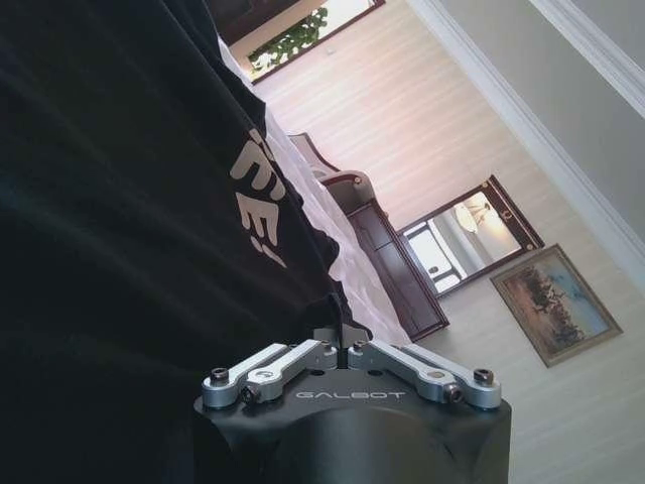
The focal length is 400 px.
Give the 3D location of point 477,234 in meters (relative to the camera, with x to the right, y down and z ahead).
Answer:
(1.341, -0.091, 3.299)

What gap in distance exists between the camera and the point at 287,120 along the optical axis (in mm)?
4074

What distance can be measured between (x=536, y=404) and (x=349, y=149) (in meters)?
2.669

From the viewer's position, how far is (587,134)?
2873 mm

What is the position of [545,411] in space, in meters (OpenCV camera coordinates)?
(1.698, 1.242, 2.900)

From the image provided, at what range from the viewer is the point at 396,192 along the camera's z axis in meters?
3.602

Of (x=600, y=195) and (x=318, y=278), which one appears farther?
(x=600, y=195)

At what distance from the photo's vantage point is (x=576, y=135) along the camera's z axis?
298.9cm

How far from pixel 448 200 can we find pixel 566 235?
963mm

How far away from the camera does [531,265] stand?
10.336 ft

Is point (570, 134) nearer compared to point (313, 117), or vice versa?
point (570, 134)

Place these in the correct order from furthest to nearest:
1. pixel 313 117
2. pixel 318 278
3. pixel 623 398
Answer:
pixel 313 117 → pixel 623 398 → pixel 318 278

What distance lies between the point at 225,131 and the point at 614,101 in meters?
3.060

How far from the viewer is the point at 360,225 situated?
313.3cm

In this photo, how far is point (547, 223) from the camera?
319.9 cm

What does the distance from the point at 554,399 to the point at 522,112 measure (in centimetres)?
238.5

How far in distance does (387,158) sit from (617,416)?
2.681 m

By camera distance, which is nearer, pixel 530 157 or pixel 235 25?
pixel 530 157

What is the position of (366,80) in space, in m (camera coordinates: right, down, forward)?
(0.490, -1.665, 3.950)

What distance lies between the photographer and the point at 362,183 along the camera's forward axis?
116.84 inches

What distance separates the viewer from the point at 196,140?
254 mm

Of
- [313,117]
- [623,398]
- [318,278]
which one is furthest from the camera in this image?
[313,117]

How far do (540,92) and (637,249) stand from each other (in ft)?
4.692
